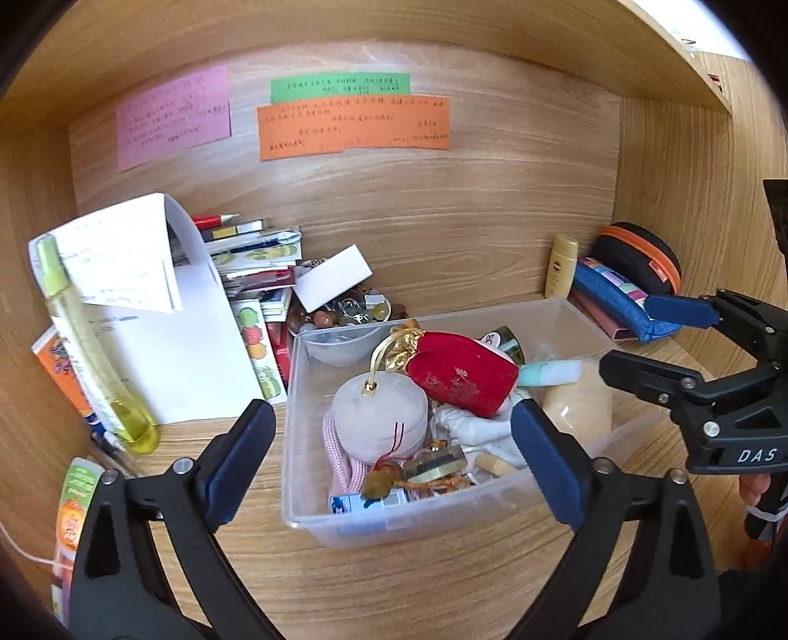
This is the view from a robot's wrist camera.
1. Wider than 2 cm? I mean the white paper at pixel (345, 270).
Yes.
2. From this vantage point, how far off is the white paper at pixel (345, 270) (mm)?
In this image, the depth of the white paper at pixel (345, 270) is roughly 273 mm.
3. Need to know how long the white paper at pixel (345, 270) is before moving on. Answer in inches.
In real life, the white paper at pixel (345, 270) is about 2.8 in long.
